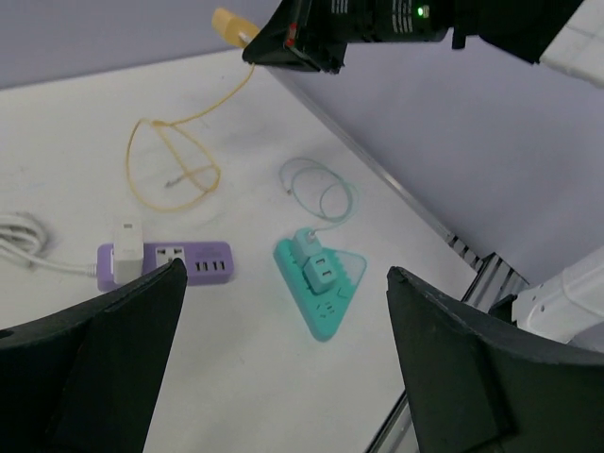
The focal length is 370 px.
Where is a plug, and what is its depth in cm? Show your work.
Pixel: (319, 271)
Opposite edges: (312, 256), (328, 289)
Size in pixels = √((328 − 312)² + (289 − 256)²) = 37 px
True size ≈ 4.6 cm
Depth = focal length × true size / size in pixels = 370 × 4.6 / 37 = 46.0 cm
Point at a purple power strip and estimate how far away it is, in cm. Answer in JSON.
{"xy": [209, 260], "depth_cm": 47.5}
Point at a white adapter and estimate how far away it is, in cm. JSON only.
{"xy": [128, 254], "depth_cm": 37.9}
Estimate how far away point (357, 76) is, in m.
0.785
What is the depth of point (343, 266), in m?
0.548
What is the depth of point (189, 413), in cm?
39.6
